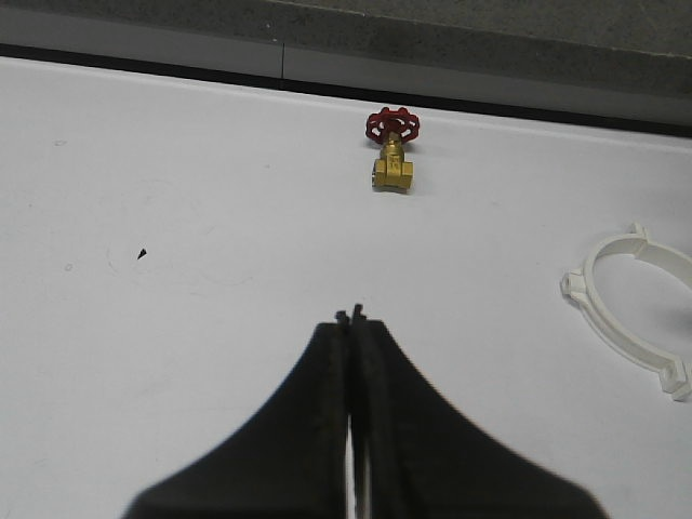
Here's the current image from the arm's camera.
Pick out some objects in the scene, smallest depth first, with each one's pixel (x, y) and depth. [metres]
1. white plastic ring: [675, 375]; 0.384 m
2. brass valve: [390, 129]; 0.505 m

